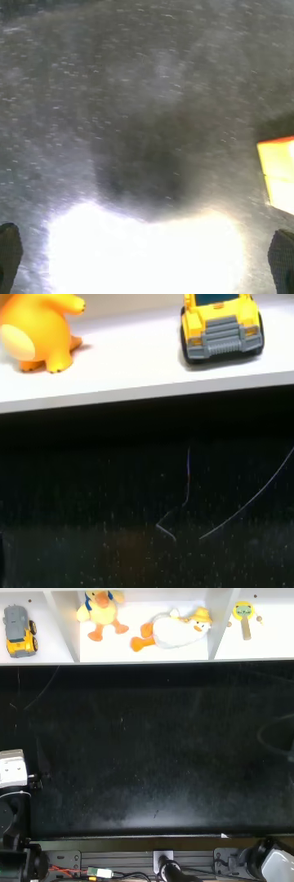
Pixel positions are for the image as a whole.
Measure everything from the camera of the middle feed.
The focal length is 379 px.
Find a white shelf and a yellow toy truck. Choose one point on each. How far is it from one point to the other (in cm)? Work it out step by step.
White shelf: pixel (151, 389), depth ≈ 30.5 cm
Yellow toy truck: pixel (219, 310), depth ≈ 27.6 cm
Offset in the image plane ≈ 7.4 cm
Depth offset = 30.5 - 27.6 = 2.9 cm
Distance = sqrt(offset in the image plane^2 + depth offset^2) = sqrt(7.4^2 + 2.9^2) = 7.9 cm
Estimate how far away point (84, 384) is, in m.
0.328
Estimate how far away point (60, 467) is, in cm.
39.5
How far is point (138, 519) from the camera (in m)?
0.311
